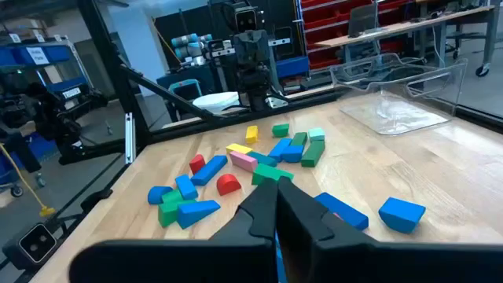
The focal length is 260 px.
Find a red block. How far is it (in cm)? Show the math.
Pixel: (228, 184)
Edge pixels: (217, 187), (236, 179)
Size in the image = sqrt((236 - 217)^2 + (187 - 179)^2) = 21 px
Actual size ≈ 3.6 cm
Distance = focal length * actual size / size in the image = 260 * 3.6 / 21 = 44.6 cm
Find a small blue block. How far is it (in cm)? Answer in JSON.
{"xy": [401, 213], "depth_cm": 27.6}
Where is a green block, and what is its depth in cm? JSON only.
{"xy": [311, 156], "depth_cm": 44.5}
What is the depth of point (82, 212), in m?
0.495
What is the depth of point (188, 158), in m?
0.603
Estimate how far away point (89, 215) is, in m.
0.469
